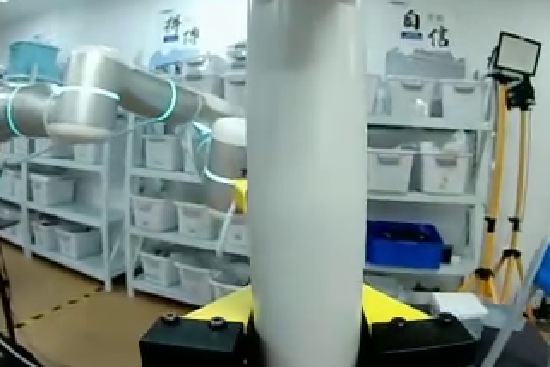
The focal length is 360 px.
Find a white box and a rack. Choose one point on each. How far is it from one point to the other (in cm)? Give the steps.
White box: pixel (389, 165), depth ≈ 191.8 cm
Rack: pixel (91, 179), depth ≈ 297.5 cm
Gap in the image plane ≈ 250.6 cm
Depth gap = 297.5 - 191.8 = 105.7 cm
Distance = sqrt(gap in the image plane^2 + depth gap^2) = sqrt(250.6^2 + 105.7^2) = 272.0 cm
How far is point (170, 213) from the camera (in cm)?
234.5
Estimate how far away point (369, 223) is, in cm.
247.1
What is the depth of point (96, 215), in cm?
257.5
